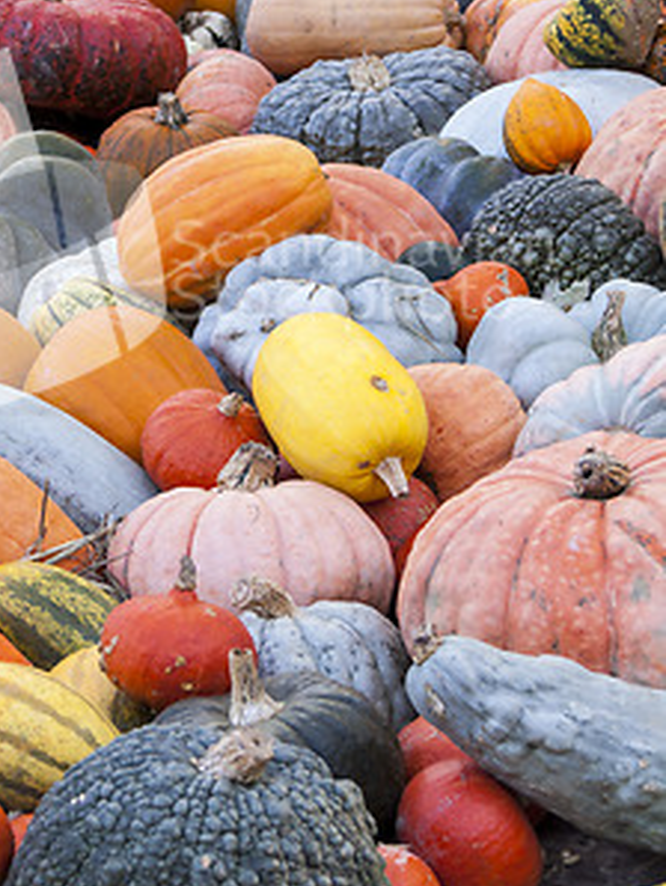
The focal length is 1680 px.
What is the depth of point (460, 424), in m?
3.609
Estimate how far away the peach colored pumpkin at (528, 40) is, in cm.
536.7
